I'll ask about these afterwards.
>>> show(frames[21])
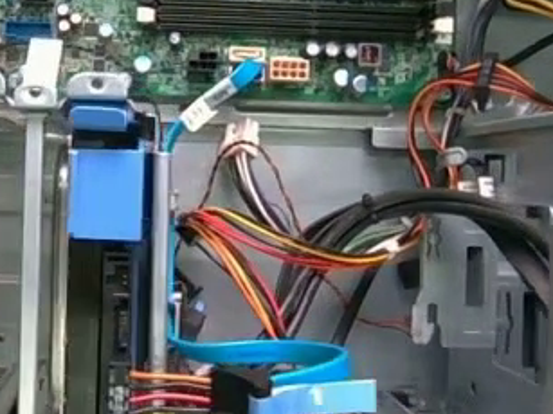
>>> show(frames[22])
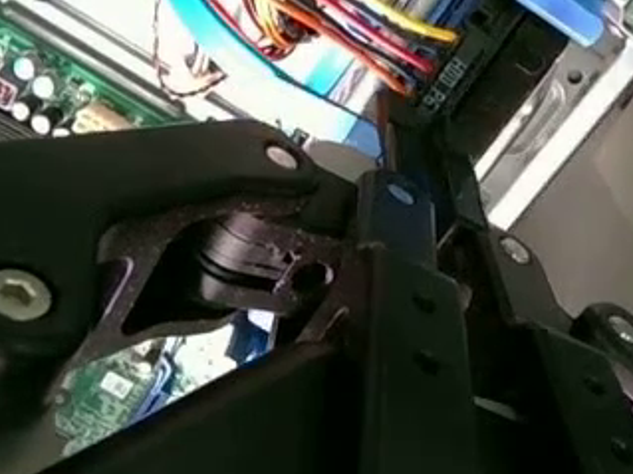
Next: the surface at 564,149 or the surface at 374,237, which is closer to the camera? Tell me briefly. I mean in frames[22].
The surface at 374,237 is nearer the lens.
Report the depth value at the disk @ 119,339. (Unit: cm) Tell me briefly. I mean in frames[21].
The depth is 20.8 cm.
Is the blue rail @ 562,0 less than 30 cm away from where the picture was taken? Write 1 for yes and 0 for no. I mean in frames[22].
1
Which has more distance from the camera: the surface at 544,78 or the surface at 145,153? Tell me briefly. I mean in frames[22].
the surface at 544,78
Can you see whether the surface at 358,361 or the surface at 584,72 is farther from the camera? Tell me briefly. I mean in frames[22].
The surface at 584,72 sits farther back.
